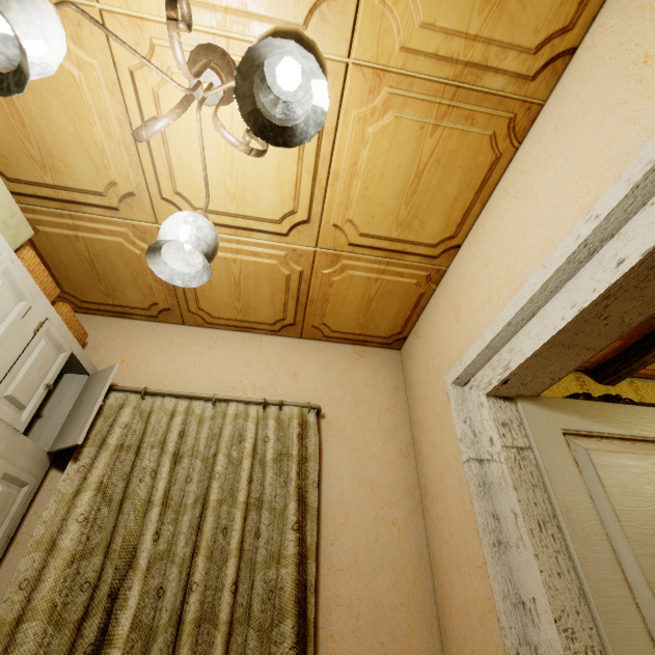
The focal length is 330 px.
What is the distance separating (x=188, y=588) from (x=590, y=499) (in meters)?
1.62

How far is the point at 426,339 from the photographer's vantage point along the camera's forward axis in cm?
210

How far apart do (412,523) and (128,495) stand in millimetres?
1480

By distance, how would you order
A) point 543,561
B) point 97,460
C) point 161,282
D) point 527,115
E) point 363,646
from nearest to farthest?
point 543,561, point 527,115, point 363,646, point 97,460, point 161,282

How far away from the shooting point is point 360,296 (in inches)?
83.0

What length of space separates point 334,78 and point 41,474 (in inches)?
86.6

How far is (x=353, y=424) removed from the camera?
212 cm

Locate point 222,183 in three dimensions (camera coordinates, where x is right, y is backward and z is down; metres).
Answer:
(-0.49, -1.55, -0.67)

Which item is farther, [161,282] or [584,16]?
[161,282]

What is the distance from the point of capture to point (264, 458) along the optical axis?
1826 millimetres

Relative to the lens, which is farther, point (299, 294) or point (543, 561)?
point (299, 294)

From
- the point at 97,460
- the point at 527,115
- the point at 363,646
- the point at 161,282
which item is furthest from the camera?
the point at 161,282

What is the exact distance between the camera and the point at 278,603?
4.58ft

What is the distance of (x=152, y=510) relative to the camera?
1.55 meters

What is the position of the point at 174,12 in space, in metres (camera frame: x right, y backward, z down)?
(-0.39, -0.86, -0.81)

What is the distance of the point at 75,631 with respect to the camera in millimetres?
1318

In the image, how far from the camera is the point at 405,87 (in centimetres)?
124

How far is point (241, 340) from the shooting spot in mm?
2370

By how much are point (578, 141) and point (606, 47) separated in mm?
267

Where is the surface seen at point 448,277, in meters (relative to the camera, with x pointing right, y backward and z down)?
(0.69, -1.89, -0.28)

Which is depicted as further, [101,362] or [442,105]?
[101,362]

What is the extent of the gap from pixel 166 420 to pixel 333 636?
1.30 metres

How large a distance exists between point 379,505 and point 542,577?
93 centimetres
